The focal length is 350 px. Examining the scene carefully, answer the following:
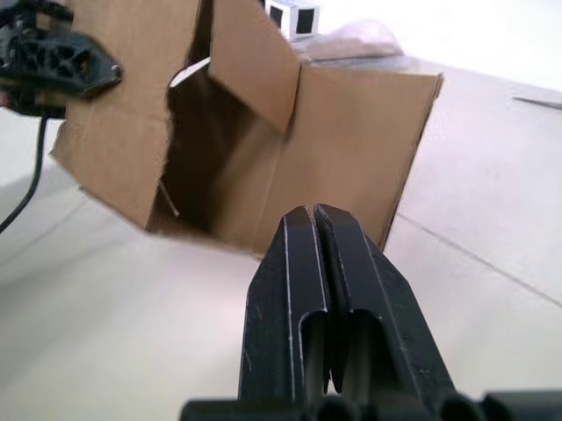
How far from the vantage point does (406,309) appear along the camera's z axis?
0.06 m

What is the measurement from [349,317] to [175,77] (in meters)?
0.10

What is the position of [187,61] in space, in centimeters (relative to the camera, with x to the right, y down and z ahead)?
(-3.2, -5.0, 11.3)

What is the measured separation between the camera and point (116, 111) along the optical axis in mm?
136

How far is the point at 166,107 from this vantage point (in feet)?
0.39

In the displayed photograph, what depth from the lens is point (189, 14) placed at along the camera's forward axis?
113 mm

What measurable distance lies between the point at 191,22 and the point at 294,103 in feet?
0.18

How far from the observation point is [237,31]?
0.13m

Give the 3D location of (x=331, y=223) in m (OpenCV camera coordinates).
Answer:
(0.011, 0.002, 0.079)

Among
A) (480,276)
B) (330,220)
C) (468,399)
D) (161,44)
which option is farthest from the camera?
(480,276)

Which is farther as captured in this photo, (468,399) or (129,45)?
(129,45)

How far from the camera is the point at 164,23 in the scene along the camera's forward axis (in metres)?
0.12

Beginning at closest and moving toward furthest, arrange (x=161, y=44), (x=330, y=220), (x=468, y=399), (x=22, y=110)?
(x=468, y=399) < (x=330, y=220) < (x=161, y=44) < (x=22, y=110)

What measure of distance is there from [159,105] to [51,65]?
0.228ft

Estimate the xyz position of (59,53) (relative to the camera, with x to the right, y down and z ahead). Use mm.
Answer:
(-95, -67, 143)

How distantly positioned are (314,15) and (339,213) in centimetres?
86.3

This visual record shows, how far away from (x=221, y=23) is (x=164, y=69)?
25 mm

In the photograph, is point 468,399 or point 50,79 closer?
point 468,399

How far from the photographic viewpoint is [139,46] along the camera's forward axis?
126 millimetres

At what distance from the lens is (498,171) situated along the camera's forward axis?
1.285ft

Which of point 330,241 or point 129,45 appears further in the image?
point 129,45

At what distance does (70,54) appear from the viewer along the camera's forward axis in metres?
0.14
